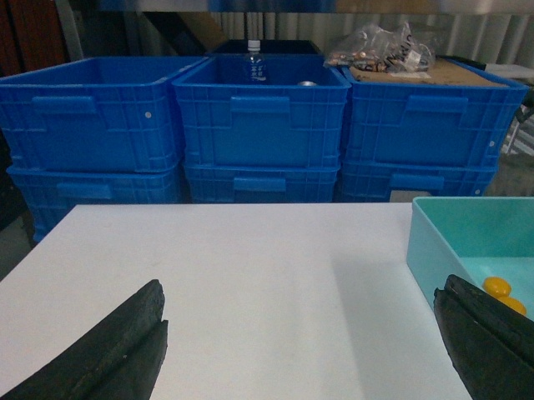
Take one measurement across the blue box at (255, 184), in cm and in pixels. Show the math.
Real size: about 28.8 cm
Endpoints: (189, 183), (333, 186)
Size in the image = sqrt((333 - 189)^2 + (186 - 183)^2) = 144 px
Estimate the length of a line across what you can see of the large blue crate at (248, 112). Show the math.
Real size: about 28.4 cm
Endpoints: (182, 112), (342, 112)
Size in the image = 342 - 182 = 160 px
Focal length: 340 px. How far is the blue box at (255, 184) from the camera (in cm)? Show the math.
Depth = focal length * real size / size in the image = 340 * 28.8 / 144 = 68.0 cm
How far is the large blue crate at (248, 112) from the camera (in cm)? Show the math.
Depth = focal length * real size / size in the image = 340 * 28.4 / 160 = 60.4 cm
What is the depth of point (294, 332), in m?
0.381
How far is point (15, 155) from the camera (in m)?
0.613
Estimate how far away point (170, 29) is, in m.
1.285
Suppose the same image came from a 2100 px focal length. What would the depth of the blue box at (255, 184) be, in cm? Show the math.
Depth = focal length * real size / size in the image = 2100 * 28.8 / 144 = 420.0 cm
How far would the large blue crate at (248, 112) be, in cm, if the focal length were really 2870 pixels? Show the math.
Depth = focal length * real size / size in the image = 2870 * 28.4 / 160 = 509.4 cm
